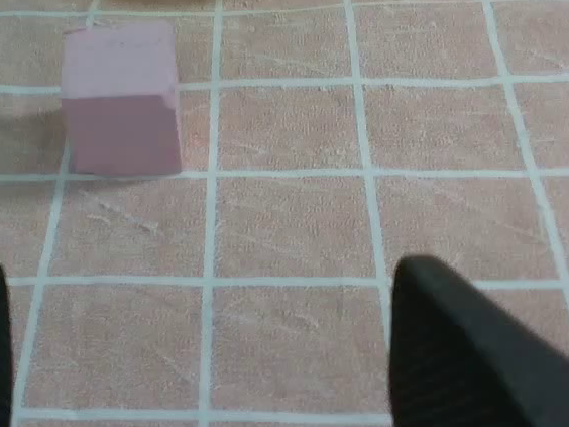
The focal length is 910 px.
The true width of the pink cube is 3.3 centimeters.
